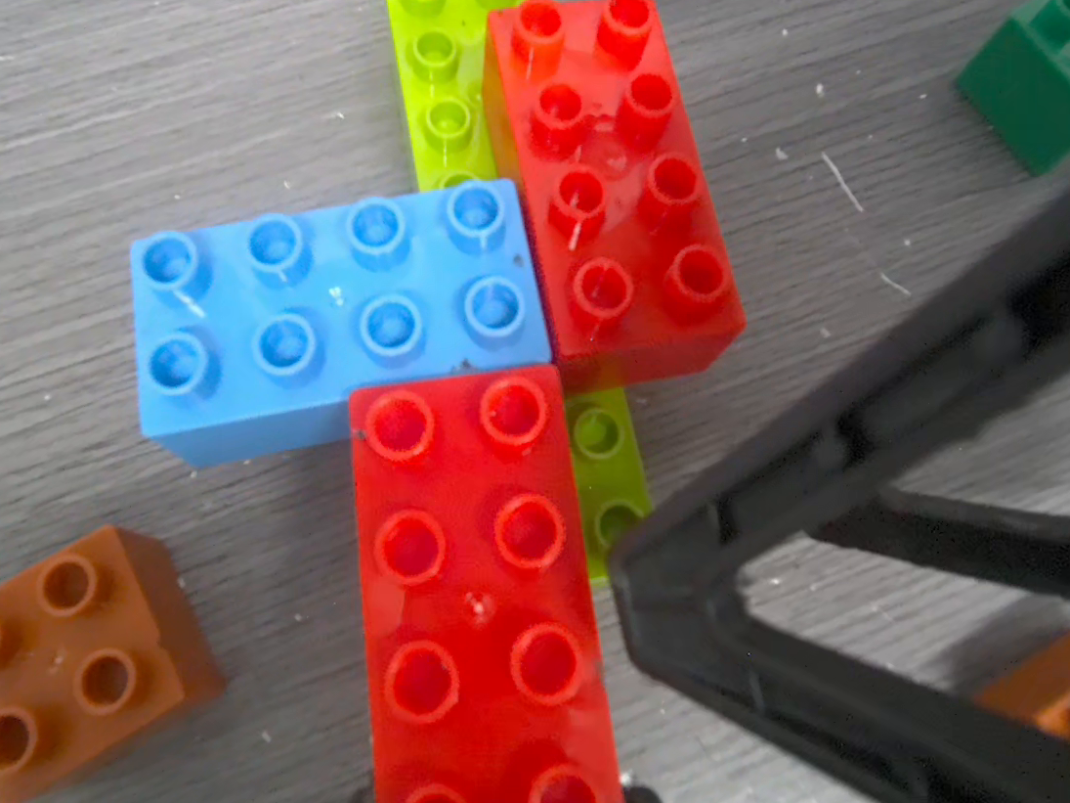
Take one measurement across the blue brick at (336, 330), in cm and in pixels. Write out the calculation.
Actual span: about 3.0 cm
Edges: (316, 210), (348, 400)
Apparent span = sqrt((348 - 316)^2 + (400 - 210)^2) = 193 px
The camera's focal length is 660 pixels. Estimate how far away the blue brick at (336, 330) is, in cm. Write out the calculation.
Depth = focal length * actual span / apparent span = 660 * 3.0 / 193 = 10.3 cm
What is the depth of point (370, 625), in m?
0.09
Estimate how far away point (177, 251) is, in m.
0.10
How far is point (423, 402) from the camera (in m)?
0.09
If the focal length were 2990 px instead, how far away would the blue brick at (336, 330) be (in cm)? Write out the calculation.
Depth = focal length * actual span / apparent span = 2990 * 3.0 / 193 = 46.5 cm
